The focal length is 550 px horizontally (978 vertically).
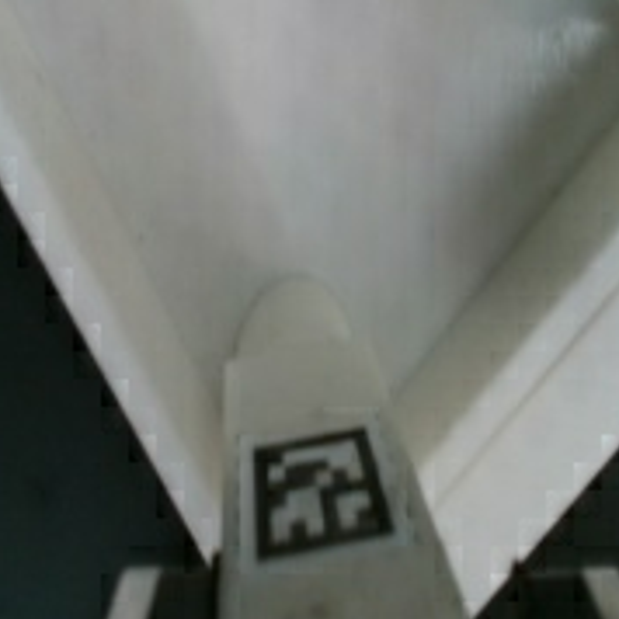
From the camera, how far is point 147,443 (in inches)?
4.73

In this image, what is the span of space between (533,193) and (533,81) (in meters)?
0.02

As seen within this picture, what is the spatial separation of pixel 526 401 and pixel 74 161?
0.11m

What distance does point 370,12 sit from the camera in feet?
0.44

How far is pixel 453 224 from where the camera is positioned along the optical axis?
0.15 m

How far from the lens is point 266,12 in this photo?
5.22 inches

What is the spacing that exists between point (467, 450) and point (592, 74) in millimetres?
66

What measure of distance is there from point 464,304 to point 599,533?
0.213 feet

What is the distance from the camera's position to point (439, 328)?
0.495ft

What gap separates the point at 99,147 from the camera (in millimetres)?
135

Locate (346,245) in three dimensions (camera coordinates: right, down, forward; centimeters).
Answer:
(1.0, -1.0, 14.5)

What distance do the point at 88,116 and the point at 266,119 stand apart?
4.2cm

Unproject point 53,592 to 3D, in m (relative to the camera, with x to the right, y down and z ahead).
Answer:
(-0.071, 0.045, 0.156)

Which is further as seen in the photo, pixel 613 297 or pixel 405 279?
pixel 405 279

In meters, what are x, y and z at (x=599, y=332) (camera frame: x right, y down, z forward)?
(0.067, 0.003, 0.126)

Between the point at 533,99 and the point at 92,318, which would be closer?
the point at 92,318

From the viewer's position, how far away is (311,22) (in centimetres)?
13.4

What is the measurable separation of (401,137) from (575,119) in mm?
47

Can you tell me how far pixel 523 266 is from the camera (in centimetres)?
14.1

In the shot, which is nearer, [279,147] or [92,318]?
[92,318]

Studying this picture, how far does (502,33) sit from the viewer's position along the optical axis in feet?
0.45
